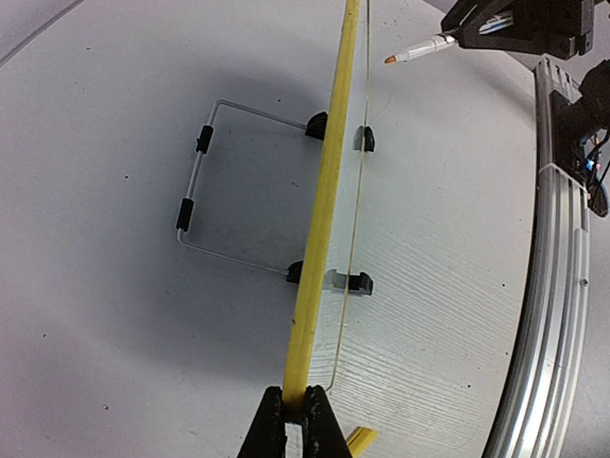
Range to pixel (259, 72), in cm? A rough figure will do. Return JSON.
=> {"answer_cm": 39}
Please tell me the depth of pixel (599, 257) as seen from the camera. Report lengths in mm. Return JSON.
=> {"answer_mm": 407}
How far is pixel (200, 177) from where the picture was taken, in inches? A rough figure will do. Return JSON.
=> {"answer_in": 13}
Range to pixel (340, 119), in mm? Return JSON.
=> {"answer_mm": 110}
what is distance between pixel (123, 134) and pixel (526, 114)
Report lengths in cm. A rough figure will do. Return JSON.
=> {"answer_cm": 58}
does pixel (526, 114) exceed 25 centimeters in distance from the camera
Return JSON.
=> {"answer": true}
